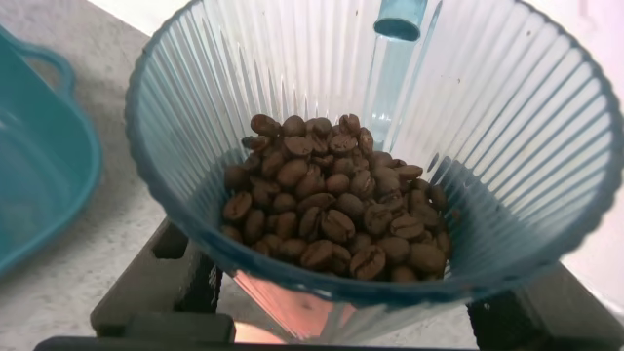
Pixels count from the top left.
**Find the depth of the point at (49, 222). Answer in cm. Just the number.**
24.9

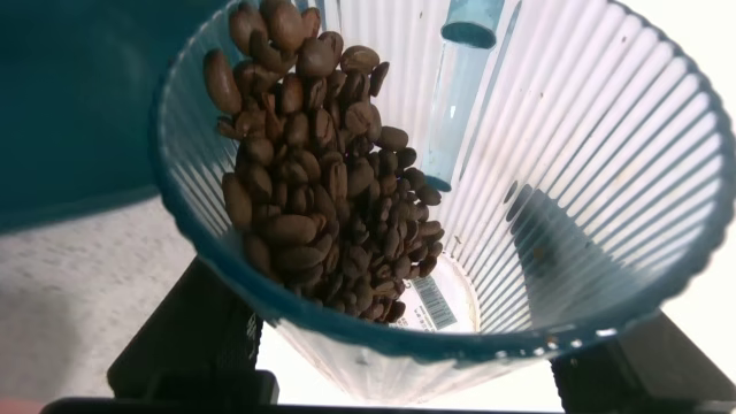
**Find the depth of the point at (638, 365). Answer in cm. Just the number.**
7.0

